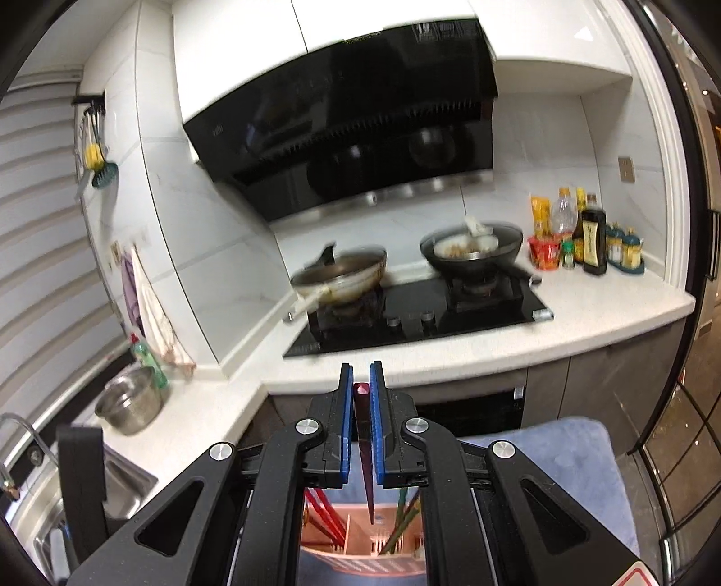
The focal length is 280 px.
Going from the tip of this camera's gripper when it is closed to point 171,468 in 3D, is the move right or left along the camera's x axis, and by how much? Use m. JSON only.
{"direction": "left", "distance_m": 0.427}

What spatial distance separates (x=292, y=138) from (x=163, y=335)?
67.6 centimetres

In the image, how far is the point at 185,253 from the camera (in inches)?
26.16

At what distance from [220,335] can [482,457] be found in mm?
832

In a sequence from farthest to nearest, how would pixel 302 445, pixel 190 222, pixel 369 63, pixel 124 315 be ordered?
pixel 124 315 → pixel 190 222 → pixel 369 63 → pixel 302 445

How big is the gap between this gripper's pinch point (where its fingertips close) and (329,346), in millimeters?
657

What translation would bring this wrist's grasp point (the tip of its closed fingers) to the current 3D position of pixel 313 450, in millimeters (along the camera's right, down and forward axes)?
(-15, 6, -57)

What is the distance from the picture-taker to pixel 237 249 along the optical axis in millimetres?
897

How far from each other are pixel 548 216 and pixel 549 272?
25.3cm

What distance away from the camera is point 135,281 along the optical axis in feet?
2.070

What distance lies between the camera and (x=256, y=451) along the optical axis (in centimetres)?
7.0

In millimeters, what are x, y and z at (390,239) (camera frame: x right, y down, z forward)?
(112, -251, 1075)

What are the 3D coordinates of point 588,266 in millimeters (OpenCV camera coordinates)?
(756, -124, 703)

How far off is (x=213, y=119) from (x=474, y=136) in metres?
0.800

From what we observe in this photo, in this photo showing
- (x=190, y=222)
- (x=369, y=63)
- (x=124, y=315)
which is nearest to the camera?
(x=369, y=63)

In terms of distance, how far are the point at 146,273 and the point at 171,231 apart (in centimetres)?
16.4

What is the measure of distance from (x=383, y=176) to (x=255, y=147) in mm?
436

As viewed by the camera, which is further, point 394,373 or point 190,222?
point 190,222

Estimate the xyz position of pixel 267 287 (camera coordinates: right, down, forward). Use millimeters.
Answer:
(-370, -60, 1053)

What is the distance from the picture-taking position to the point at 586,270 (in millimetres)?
719

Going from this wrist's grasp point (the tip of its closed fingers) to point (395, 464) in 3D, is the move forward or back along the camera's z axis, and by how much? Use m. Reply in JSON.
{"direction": "back", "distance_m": 0.063}

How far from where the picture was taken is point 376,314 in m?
0.867

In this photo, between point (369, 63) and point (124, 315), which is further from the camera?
point (124, 315)

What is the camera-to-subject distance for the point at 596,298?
1.912ft

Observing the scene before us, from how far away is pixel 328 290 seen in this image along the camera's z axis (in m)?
0.765

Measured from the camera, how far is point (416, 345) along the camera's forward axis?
679 mm

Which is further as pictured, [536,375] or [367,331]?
[367,331]
